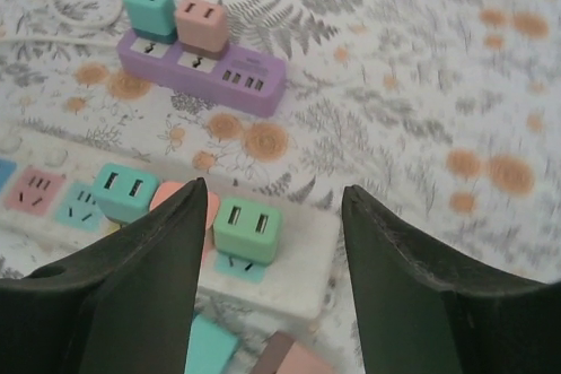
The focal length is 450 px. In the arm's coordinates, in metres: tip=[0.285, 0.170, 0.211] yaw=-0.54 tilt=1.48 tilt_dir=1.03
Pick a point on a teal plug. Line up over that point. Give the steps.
Teal plug: at (247, 227)
Spot straight below the gripper: (272, 325)
Gap right in the picture ≈ -0.016 m
Gap up in the picture ≈ 0.042 m
Picture right, in the arm's axes = (cos(yaw), sin(yaw)) = (cos(-0.54), sin(-0.54)) = (0.858, -0.514)
Picture up, in the arm's axes = (-sin(yaw), cos(yaw)) = (0.514, 0.858)
Move = gap right × picture right + gap up × picture up = -0.016 × (0.858, -0.514) + 0.042 × (0.514, 0.858) = (0.008, 0.044) m
New position = tip + move = (0.285, 0.170) + (0.008, 0.044) = (0.293, 0.214) m
Length of the move = √(0.008² + 0.044²) = 0.045 m
Already lined up (within 0.02 m)? 0.045 ≥ 0.02, so no
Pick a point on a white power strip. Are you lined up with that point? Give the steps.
White power strip: at (22, 155)
Spot straight below the gripper: (272, 325)
Gap right in the picture ≈ -0.201 m
Gap up in the picture ≈ 0.117 m
Picture right, in the arm's axes = (cos(yaw), sin(yaw)) = (cos(-0.54), sin(-0.54)) = (0.858, -0.514)
Picture up, in the arm's axes = (-sin(yaw), cos(yaw)) = (0.514, 0.858)
Move = gap right × picture right + gap up × picture up = -0.201 × (0.858, -0.514) + 0.117 × (0.514, 0.858) = (-0.112, 0.204) m
New position = tip + move = (0.285, 0.170) + (-0.112, 0.204) = (0.173, 0.374) m
Length of the move = √((-0.112)² + 0.204²) = 0.233 m
Lined up (within 0.02 m)? 0.233 ≥ 0.02, so no
